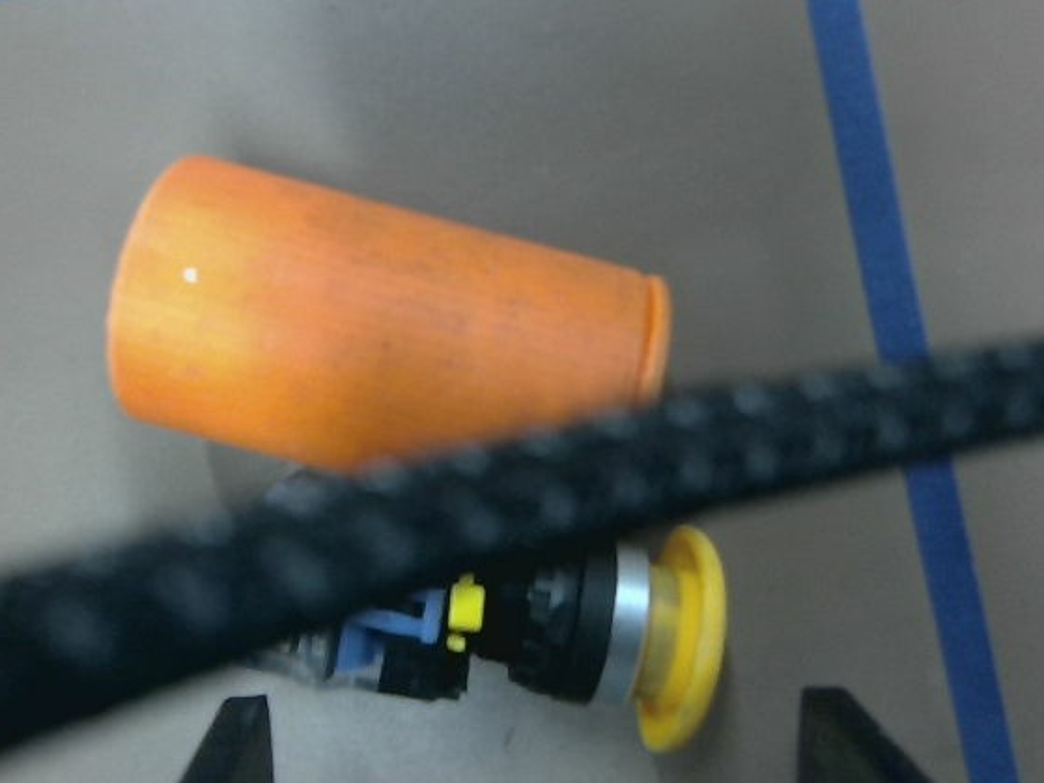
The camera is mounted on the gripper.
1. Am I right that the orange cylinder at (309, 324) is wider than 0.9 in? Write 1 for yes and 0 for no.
1
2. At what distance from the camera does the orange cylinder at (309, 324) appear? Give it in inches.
5
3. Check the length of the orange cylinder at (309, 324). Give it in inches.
3
